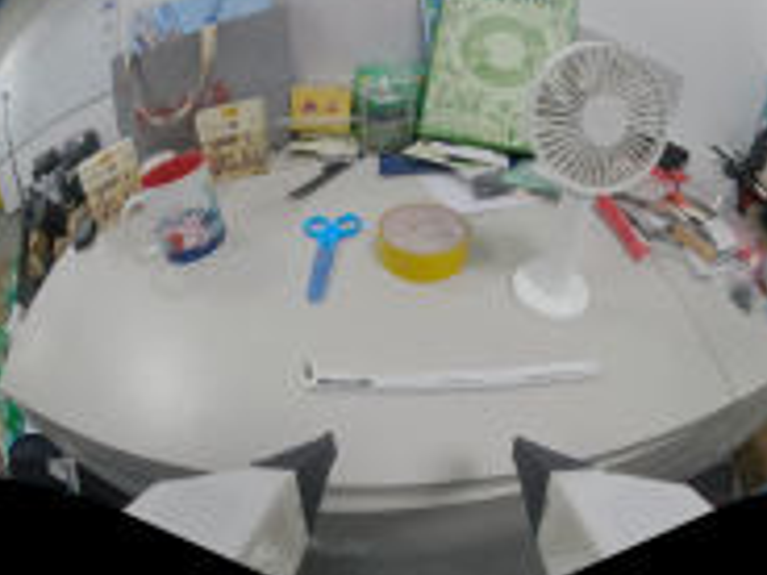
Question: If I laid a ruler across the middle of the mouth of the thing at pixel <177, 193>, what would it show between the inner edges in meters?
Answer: 0.068

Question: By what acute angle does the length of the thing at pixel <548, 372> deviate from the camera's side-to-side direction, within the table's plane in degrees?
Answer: 1

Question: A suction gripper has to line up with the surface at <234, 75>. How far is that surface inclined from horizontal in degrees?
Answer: 86

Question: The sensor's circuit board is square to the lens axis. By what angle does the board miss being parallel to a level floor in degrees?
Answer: 47

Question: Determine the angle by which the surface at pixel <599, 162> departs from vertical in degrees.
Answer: 9

